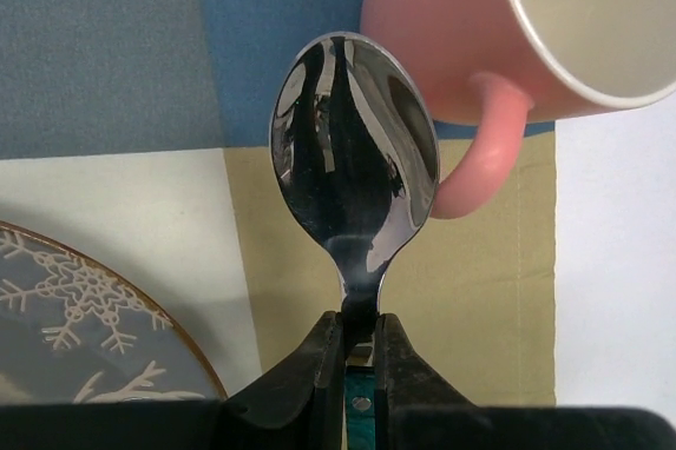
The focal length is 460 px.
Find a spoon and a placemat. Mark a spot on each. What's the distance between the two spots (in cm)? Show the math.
Spoon: pixel (354, 146), depth: about 11.3 cm
Placemat: pixel (496, 288), depth: about 22.4 cm
Gap in the image plane: about 7.3 cm
Depth gap = 22.4 - 11.3 = 11.1 cm
Straight-line distance = sqrt(gap in the image plane^2 + depth gap^2) = sqrt(7.3^2 + 11.1^2) = 13.3 cm
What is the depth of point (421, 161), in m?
0.116
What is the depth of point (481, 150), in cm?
11.0
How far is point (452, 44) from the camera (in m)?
0.117
